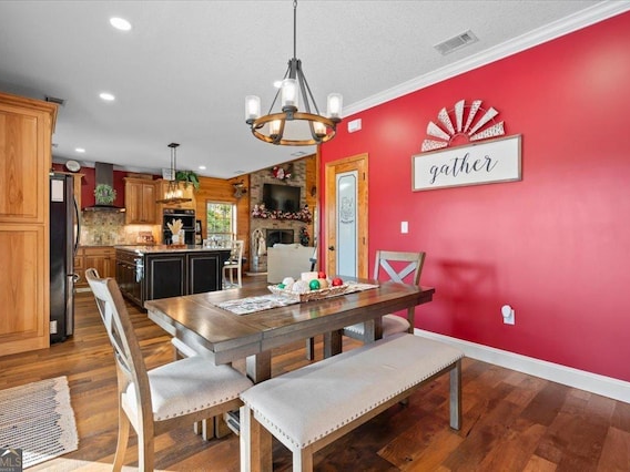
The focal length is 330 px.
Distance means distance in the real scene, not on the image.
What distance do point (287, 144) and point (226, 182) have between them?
7.01 meters

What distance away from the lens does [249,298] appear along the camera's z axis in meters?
1.92

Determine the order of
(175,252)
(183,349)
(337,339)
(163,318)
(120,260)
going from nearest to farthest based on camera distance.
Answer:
(163,318) < (183,349) < (337,339) < (175,252) < (120,260)

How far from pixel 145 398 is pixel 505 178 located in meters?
2.96

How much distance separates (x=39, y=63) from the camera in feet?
9.70

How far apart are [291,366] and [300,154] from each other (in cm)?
493

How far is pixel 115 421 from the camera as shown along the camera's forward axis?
1.95 m

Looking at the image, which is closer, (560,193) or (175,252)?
(560,193)

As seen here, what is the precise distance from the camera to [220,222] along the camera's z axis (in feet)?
29.4

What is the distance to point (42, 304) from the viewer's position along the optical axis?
309 centimetres

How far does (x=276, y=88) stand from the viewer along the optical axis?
3.58 meters

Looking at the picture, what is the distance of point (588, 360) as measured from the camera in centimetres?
244

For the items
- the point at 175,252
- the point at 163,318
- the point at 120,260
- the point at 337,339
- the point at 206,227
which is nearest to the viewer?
the point at 163,318

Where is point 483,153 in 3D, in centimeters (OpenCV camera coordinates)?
(149, -73, 294)

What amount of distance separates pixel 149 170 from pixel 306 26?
21.8 feet

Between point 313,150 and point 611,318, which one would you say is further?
point 313,150

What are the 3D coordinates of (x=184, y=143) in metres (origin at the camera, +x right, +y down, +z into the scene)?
(-2.30, -1.63, 5.71)

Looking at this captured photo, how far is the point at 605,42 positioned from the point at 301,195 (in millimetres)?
8161

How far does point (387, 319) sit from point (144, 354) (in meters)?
2.25

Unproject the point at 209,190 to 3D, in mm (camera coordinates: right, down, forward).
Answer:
(-2844, -1228, 8674)

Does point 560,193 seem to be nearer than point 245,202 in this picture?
Yes

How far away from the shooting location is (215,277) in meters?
5.01

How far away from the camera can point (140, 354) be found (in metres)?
1.21
